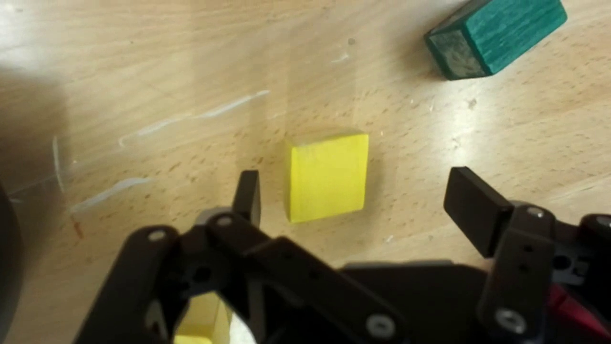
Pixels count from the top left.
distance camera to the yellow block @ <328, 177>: 0.174m
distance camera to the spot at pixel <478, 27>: 0.154m
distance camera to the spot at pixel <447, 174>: 0.207m
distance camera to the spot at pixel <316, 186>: 0.174m
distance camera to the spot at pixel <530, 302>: 0.072m
